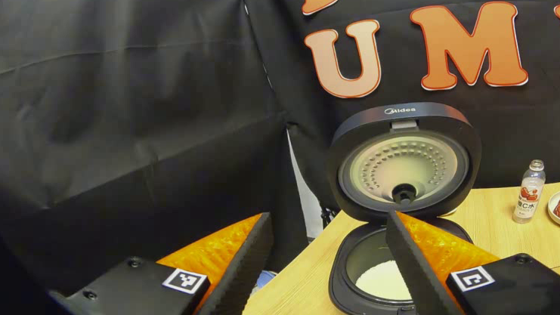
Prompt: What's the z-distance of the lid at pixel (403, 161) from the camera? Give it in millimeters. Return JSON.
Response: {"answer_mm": 335}

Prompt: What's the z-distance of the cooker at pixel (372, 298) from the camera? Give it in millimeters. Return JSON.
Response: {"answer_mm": 269}

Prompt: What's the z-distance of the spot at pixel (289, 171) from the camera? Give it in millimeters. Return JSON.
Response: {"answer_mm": 1287}

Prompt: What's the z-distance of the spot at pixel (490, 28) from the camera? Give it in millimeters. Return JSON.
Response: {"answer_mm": 409}

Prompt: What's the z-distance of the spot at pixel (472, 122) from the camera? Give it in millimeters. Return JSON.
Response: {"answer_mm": 593}

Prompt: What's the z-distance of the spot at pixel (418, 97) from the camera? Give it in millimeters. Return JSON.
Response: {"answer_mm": 699}

